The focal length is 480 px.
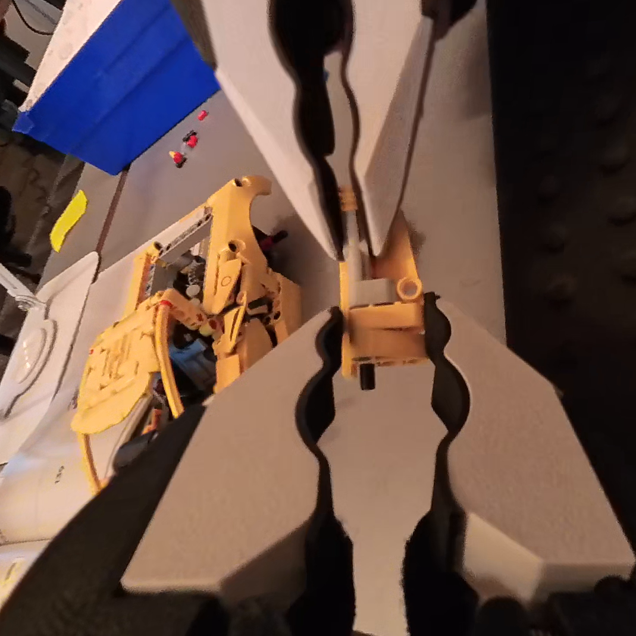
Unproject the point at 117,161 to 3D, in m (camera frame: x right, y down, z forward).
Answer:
(-0.228, -0.182, 0.629)

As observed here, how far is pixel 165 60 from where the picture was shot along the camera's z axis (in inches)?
19.41

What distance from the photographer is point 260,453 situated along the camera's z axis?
3.28 inches

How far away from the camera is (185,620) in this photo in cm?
5.9

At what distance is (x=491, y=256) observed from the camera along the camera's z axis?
20.0cm

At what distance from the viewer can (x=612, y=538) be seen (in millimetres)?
61

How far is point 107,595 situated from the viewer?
0.064 m

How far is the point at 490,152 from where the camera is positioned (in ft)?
0.738

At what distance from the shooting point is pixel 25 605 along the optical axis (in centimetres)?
6.4

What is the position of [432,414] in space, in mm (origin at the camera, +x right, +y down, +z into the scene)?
(48, 40, 189)

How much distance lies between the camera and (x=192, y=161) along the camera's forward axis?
488mm

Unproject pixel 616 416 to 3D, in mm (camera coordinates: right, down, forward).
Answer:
(83, 27, 120)
